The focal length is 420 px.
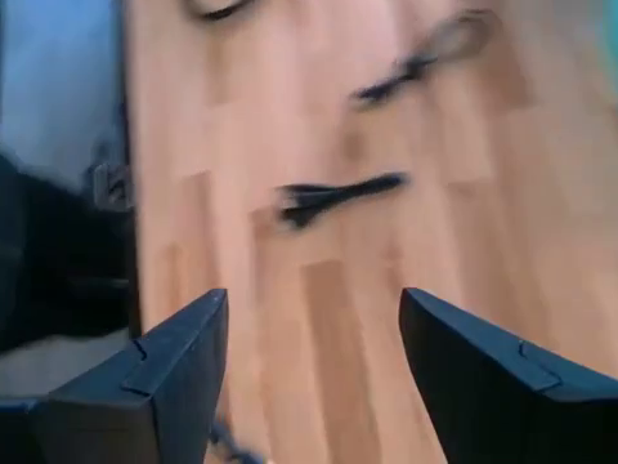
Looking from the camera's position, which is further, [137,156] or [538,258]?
[137,156]

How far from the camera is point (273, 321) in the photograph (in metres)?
0.39

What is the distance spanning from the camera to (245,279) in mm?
412

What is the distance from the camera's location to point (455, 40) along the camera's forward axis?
1.250ft

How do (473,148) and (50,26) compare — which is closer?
(473,148)

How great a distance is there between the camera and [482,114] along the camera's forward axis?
363 millimetres

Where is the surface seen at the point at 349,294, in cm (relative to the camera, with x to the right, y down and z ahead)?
(3.5, 5.5, 37.4)

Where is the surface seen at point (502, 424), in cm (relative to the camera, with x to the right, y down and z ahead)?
(3.1, 3.1, 6.8)

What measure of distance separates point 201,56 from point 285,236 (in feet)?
0.80

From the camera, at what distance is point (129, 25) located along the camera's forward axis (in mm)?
528

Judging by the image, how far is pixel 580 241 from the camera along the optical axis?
0.32 metres

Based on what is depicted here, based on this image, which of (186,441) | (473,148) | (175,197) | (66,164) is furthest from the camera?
(66,164)

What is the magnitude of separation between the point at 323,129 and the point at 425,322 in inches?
13.38

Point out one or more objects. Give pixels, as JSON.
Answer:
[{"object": "cable", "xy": [337, 195]}]

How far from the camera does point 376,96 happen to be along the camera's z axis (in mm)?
388

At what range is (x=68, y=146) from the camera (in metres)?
1.82

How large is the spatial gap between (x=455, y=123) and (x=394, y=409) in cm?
24.7

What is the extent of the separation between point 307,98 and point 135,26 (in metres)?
0.28
